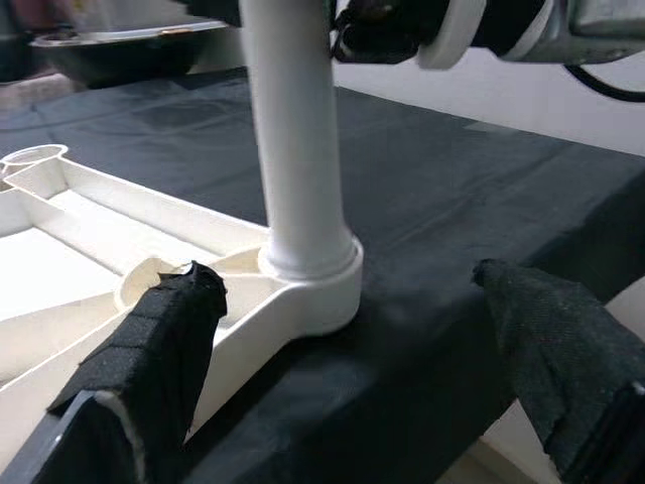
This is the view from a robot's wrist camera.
Can you estimate how far the spot at <600, 184> is from the spot at <154, 49> (millimeters)? Answer in JSON.
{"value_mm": 838}

Would you say the spot at <154, 49> or the spot at <76, 275> is farther from the camera? Answer in JSON.
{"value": "spot at <154, 49>"}

Quick one: depth of the spot at <600, 184> (millimeters)? Answer in JSON.
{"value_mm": 358}

What's the camera's distance to the spot at <454, 32> (millimeters)? Answer in JSON.
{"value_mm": 148}

